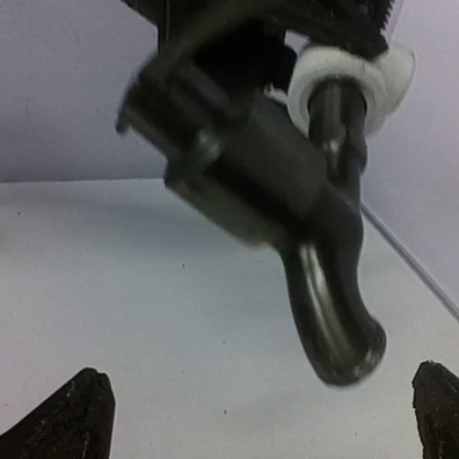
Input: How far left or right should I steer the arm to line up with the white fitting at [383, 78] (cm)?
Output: 4.4 centimeters right
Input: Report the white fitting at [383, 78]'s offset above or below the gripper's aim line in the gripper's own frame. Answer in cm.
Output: 6.3 centimeters up
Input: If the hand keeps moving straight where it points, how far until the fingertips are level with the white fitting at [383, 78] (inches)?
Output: 3.3 inches
